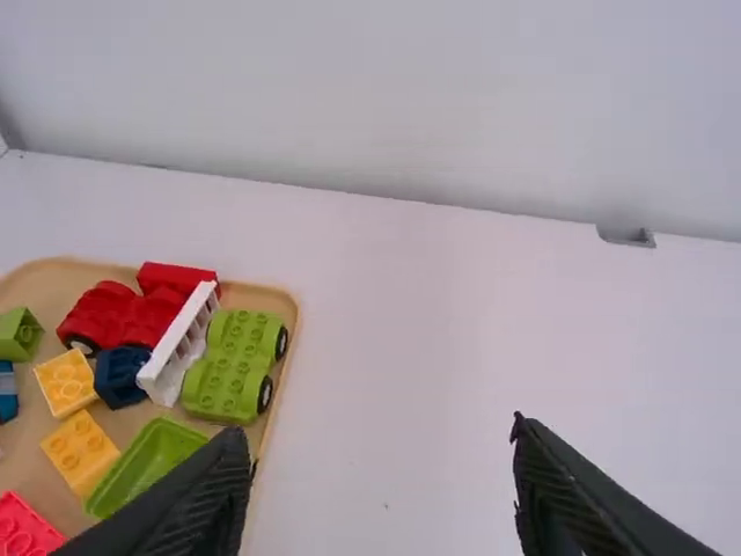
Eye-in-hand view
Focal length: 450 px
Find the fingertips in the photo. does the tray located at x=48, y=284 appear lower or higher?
Higher
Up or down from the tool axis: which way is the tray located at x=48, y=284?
Down
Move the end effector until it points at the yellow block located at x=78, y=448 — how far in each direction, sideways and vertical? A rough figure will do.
Left by 20cm, down by 16cm
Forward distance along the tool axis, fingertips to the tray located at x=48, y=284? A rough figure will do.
30cm
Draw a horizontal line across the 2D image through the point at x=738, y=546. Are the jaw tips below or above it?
Above
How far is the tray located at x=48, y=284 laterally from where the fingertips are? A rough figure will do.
Left by 30cm
